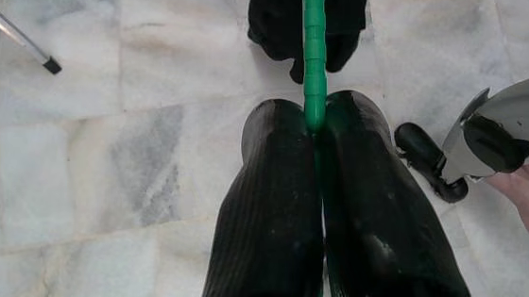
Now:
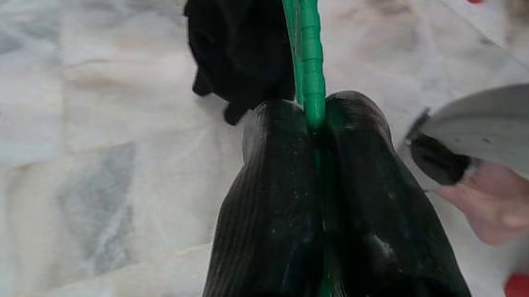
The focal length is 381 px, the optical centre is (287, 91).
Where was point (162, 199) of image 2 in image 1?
[205, 162]
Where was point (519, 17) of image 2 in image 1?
out of view
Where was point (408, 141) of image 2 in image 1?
[462, 123]
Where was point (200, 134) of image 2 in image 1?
[246, 102]
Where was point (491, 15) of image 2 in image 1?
out of view
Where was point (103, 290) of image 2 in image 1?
[148, 241]
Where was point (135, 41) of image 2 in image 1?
[188, 6]
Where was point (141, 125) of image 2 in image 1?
[190, 89]
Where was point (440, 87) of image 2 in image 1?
[500, 71]
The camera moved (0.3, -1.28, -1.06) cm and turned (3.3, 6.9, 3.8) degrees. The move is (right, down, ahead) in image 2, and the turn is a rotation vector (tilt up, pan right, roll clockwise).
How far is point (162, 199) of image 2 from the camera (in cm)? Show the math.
In image 1: (205, 162)
Lens distortion: small
With the camera's turn undone = (205, 162) rotated by (-3.3, -6.9, -3.8) degrees = (160, 195)
Disparity in y = 195 - 199 = -4 px, too small to triangulate
Depth ≈ 78.8 cm
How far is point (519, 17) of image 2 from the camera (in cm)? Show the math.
In image 1: out of view, so can't triangulate
Depth ≈ 109.8 cm
